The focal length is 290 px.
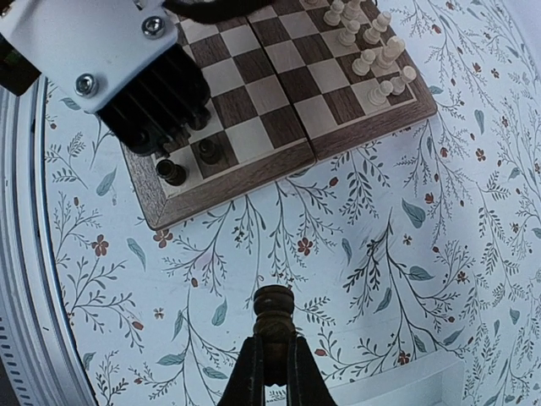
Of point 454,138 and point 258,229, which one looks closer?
point 258,229

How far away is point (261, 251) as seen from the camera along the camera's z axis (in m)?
0.242

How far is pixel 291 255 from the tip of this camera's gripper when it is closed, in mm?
151

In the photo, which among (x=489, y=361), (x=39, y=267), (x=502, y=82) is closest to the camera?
(x=39, y=267)

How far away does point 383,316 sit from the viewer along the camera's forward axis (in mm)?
247

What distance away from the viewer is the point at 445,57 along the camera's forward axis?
0.282m

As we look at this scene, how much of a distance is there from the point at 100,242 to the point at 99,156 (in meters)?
0.080

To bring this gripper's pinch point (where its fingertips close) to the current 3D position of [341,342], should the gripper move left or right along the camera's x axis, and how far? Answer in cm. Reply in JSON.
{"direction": "right", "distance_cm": 6.3}

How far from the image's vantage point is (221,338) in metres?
0.232

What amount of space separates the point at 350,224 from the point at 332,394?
0.166m

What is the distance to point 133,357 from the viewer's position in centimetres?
22.2

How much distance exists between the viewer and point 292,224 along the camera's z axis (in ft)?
0.807

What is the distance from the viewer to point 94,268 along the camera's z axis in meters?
0.226

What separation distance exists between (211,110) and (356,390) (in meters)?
0.284

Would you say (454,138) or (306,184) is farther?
(454,138)

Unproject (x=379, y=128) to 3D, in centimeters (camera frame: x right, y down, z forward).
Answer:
(9.4, -6.4, 23.5)

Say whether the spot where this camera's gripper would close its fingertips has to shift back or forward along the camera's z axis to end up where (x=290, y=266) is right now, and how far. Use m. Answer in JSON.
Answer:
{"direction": "forward", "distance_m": 0.150}

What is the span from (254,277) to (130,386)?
0.170 metres

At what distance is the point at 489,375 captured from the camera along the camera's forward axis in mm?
253

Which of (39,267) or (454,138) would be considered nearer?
(39,267)

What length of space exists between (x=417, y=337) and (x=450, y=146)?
0.676ft

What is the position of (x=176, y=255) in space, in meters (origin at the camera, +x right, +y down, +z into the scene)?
(-0.082, 0.047, 0.235)

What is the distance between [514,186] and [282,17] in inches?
13.34

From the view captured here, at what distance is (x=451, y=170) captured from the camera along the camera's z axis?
10.51 inches

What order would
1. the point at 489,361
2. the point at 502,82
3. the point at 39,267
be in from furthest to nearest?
the point at 502,82
the point at 489,361
the point at 39,267

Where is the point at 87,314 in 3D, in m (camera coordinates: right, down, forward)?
(-0.175, 0.107, 0.220)

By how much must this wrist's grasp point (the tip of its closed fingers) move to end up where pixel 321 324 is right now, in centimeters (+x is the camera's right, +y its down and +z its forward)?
(4.3, 5.8, 14.7)
